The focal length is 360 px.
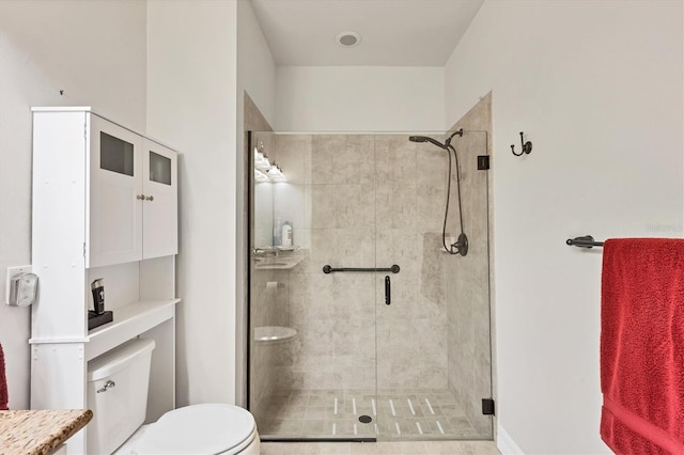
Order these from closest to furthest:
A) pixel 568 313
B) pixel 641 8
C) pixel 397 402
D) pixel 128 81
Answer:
pixel 641 8 → pixel 568 313 → pixel 128 81 → pixel 397 402

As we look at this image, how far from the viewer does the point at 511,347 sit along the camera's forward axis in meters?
1.86

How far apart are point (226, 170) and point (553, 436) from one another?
1964 millimetres

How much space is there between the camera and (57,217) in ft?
4.11

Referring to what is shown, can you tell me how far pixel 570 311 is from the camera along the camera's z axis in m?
1.37

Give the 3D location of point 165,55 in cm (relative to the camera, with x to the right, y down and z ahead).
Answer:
(-97, -95, 197)

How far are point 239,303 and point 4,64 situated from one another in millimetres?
1368

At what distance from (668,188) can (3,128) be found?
1.99 meters

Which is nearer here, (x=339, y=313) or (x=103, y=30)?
(x=103, y=30)

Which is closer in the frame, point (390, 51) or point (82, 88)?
point (82, 88)

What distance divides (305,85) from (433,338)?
7.41 ft

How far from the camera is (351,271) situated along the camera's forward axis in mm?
2453

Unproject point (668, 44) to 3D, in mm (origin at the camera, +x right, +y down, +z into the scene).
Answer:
(872, -489, 958)

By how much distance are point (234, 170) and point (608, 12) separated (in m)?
1.69

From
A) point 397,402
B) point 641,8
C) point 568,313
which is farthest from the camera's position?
point 397,402

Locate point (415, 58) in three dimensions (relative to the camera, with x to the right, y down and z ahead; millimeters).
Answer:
(588, -1361, 2883)

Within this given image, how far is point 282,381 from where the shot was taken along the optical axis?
2.48 meters

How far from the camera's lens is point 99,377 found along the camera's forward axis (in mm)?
1317

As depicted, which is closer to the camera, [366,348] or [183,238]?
[183,238]

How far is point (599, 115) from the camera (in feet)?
3.98

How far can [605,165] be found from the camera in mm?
1189

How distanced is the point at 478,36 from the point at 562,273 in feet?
5.30

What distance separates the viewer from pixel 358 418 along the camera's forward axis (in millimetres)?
2258
